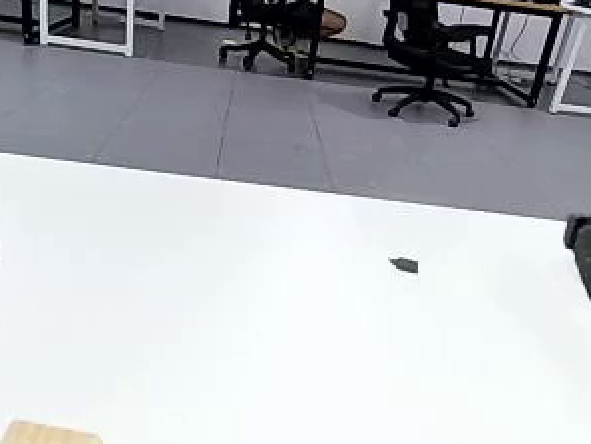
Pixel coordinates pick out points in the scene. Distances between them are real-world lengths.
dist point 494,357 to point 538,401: 3.4 cm
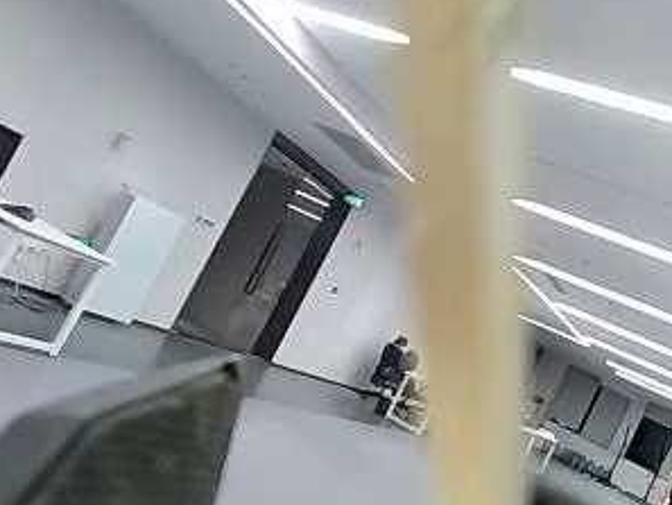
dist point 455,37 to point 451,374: 7.0 cm
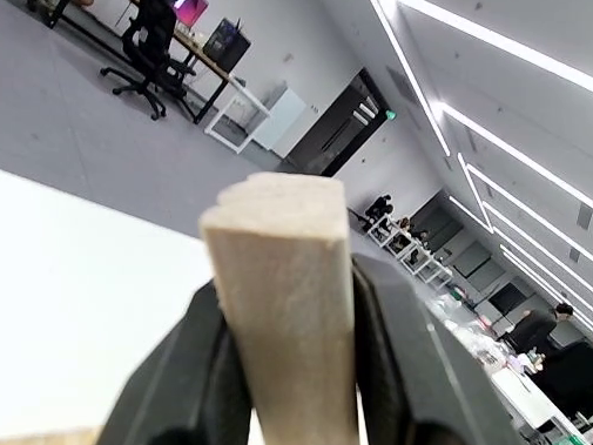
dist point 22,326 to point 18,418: 8.3 cm
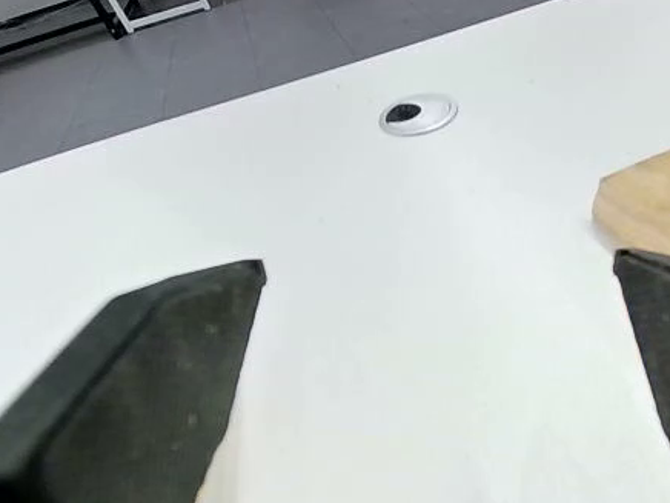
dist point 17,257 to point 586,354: 39.8 cm
